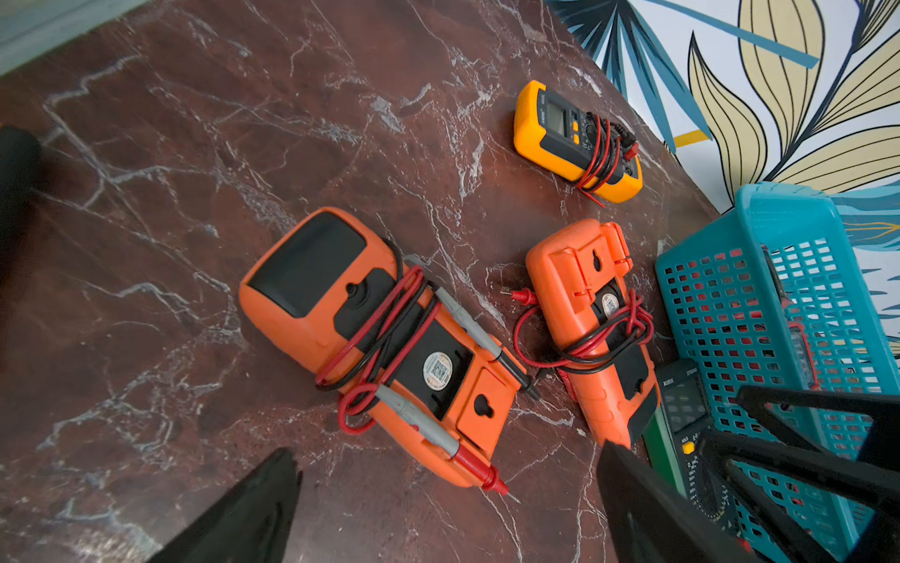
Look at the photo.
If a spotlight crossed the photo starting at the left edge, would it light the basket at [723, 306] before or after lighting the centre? after
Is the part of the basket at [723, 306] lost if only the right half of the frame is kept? no
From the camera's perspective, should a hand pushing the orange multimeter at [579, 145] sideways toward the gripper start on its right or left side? right
